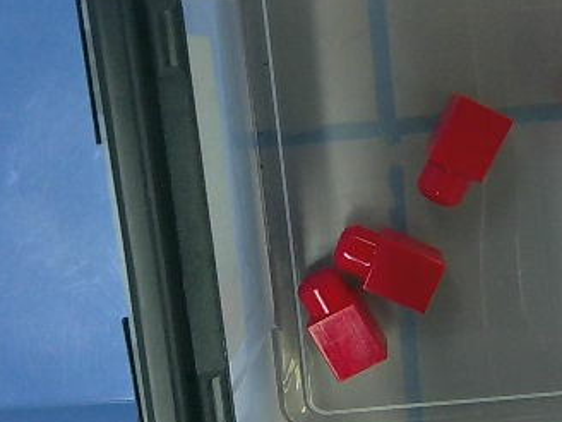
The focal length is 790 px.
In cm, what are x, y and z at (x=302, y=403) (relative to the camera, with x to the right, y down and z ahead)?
(1.3, 11.5, 47.7)

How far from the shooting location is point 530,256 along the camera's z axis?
0.449 m

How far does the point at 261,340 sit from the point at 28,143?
176mm

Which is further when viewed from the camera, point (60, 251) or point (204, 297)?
point (60, 251)

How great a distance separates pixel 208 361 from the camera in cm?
30.0

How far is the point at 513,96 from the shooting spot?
433mm

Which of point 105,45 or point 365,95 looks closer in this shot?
point 105,45

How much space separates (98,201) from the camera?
46.9cm

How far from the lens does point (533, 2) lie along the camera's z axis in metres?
0.422

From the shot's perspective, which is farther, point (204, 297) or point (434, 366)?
point (434, 366)

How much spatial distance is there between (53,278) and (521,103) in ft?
0.952

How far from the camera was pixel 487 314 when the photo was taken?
458 mm

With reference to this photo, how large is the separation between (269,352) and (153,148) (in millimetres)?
223

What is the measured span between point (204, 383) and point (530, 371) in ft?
0.788

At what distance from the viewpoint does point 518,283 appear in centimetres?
45.3

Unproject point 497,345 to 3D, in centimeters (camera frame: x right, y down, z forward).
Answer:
(12.7, 7.9, 46.2)

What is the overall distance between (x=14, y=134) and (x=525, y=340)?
32.0cm

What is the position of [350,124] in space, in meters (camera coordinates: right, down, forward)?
(0.039, -0.049, 0.444)

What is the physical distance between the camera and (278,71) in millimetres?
441

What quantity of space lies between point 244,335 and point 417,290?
96mm

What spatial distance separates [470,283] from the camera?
0.455 metres
